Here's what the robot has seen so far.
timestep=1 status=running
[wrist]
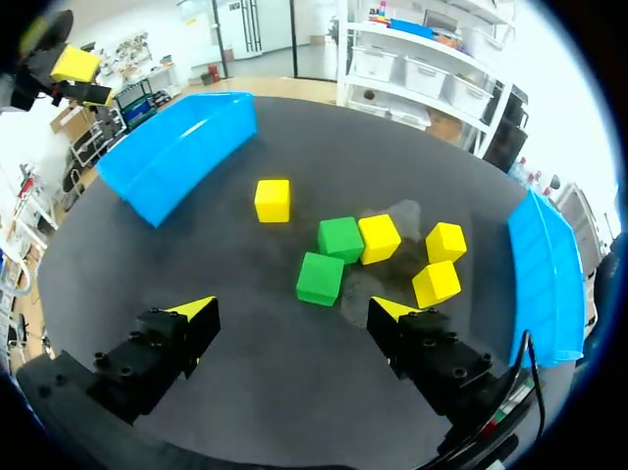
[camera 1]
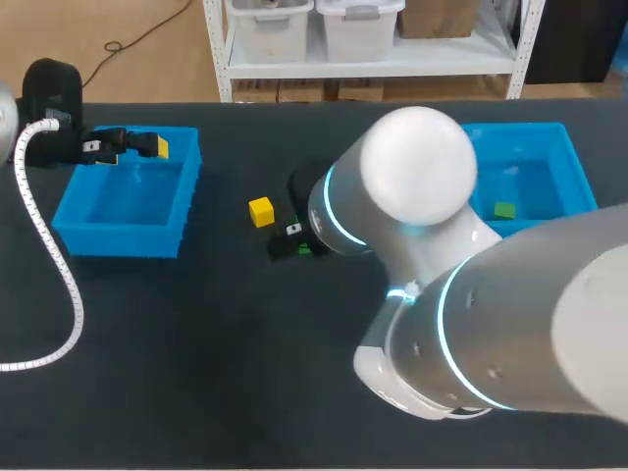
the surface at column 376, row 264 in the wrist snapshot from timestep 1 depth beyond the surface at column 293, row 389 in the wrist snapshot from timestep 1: 5.7 cm.
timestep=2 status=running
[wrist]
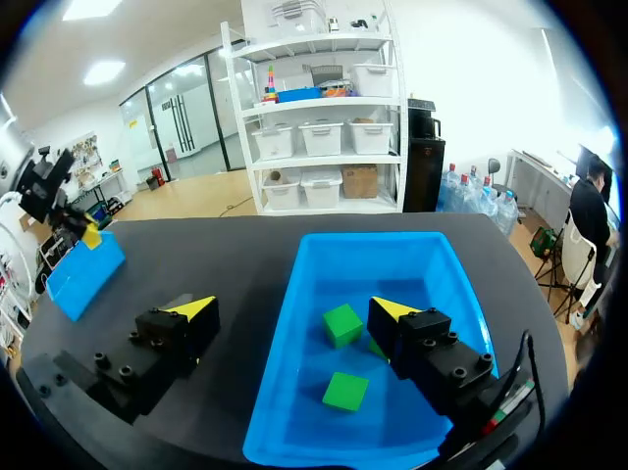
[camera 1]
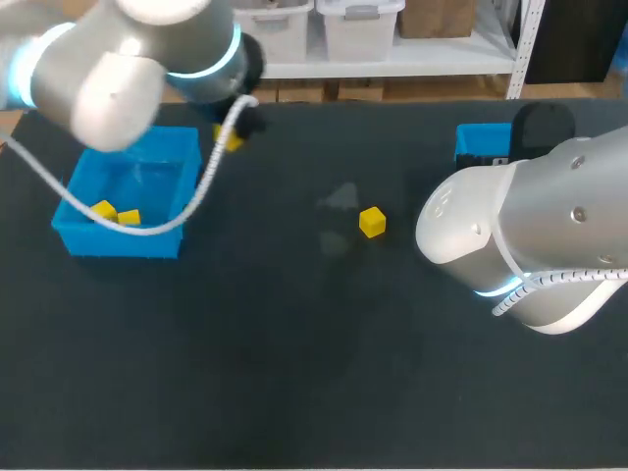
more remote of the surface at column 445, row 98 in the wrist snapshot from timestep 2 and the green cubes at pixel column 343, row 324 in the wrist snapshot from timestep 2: The surface at column 445, row 98 in the wrist snapshot from timestep 2.
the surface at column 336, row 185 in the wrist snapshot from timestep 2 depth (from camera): 142.3 cm.
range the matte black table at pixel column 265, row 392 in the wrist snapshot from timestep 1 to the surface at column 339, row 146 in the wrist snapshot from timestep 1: 30.0 cm.
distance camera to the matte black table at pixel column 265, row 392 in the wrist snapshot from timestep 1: 11.7 cm.
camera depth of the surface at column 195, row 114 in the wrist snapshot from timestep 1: 32.0 cm.
